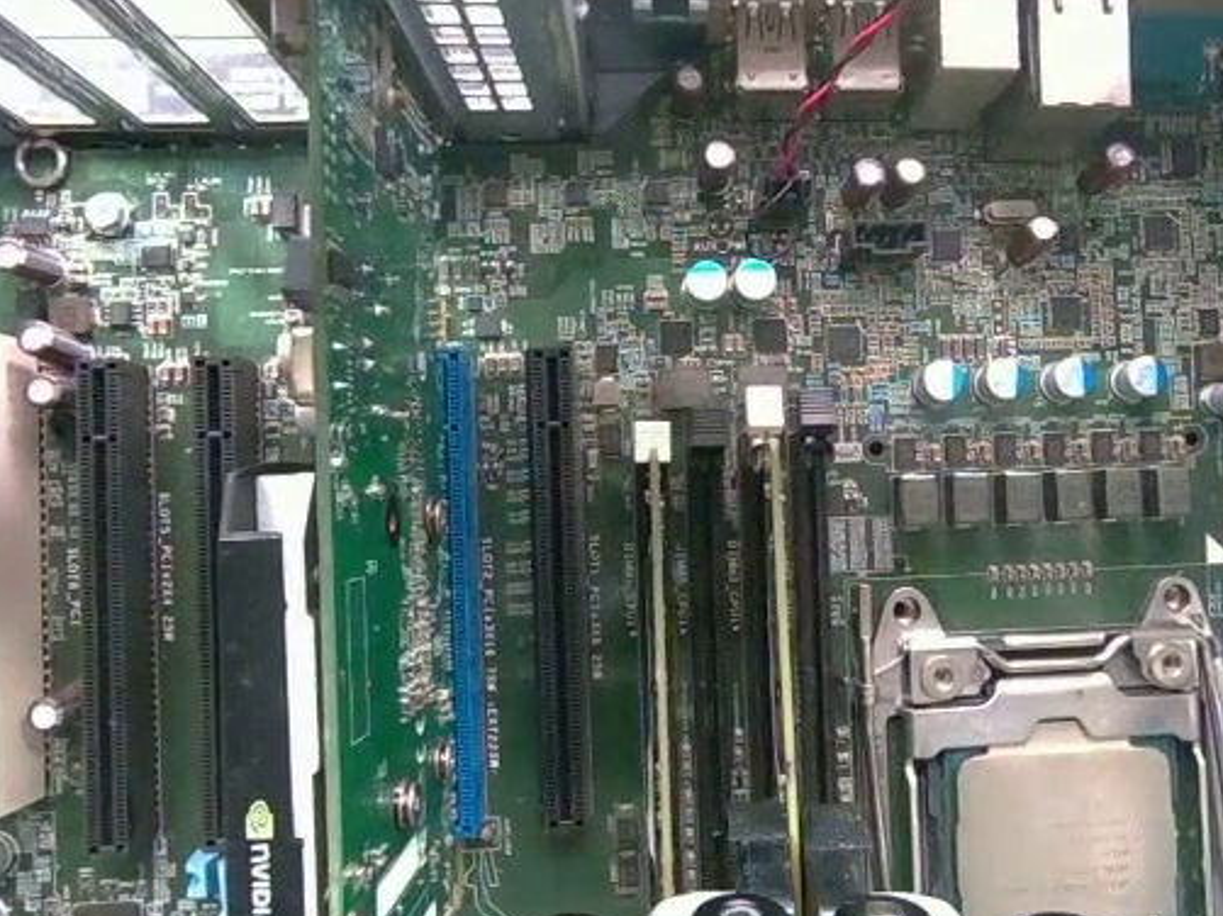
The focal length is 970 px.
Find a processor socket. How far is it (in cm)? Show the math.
Pixel: (1065, 814)
Edges: (956, 835), (1175, 835)
Size in pixels = 1175 - 956 = 219 px
Actual size ≈ 4.4 cm
Depth = focal length · actual size / size in pixels = 970 · 4.4 / 219 = 19.5 cm
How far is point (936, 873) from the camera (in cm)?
18.6
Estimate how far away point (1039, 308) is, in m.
0.196
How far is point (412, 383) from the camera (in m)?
0.154
